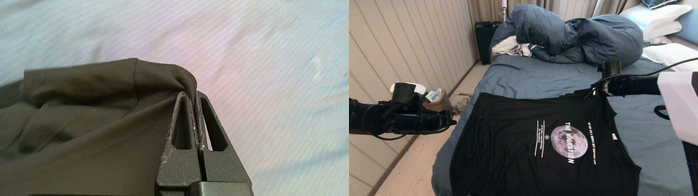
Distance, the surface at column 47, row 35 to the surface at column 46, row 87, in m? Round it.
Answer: 0.06 m.
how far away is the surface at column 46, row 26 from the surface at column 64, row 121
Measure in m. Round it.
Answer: 0.10 m.
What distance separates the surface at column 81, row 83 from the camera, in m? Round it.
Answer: 0.17 m.
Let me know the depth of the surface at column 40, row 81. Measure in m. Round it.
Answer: 0.16 m.
